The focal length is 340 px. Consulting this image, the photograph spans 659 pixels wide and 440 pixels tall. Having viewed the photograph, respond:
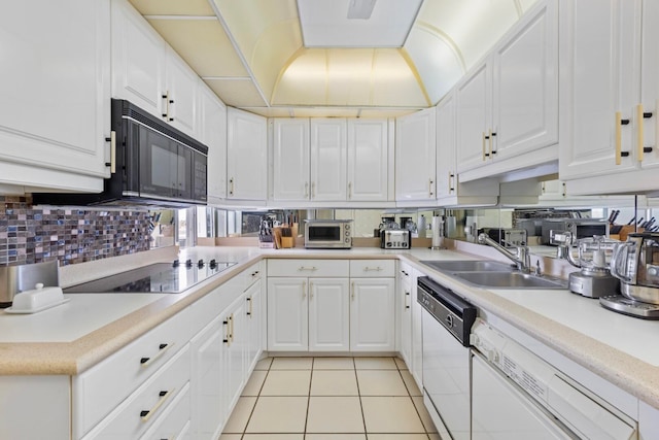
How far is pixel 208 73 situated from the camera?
94.4 inches

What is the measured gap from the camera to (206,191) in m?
2.29

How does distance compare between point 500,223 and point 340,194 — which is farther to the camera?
point 340,194

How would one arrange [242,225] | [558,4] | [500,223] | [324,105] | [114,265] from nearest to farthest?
[558,4]
[114,265]
[500,223]
[324,105]
[242,225]

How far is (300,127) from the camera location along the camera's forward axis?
3.23 meters

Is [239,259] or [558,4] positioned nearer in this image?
[558,4]

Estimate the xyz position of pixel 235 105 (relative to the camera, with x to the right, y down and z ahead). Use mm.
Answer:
(-838, -1017, 3043)

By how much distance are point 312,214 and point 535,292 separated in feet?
7.51

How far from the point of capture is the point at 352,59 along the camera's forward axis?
2.96 m

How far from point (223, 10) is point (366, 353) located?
264 cm

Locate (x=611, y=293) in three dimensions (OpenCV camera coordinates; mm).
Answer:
(1044, 271, 1269)

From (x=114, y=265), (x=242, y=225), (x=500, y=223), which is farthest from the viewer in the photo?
(x=242, y=225)

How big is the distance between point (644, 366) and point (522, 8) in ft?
6.24

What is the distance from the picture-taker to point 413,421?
6.63ft

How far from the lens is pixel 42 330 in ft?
3.10

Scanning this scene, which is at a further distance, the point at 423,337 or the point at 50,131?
the point at 423,337

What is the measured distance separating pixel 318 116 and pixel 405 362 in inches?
89.6

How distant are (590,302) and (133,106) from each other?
1.97m

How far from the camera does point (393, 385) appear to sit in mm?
2441

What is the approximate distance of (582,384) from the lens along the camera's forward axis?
0.83m

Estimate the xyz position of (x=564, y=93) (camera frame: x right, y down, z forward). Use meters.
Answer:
(0.92, -0.50, 1.34)

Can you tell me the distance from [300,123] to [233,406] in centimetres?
237

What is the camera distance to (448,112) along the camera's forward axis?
2619mm
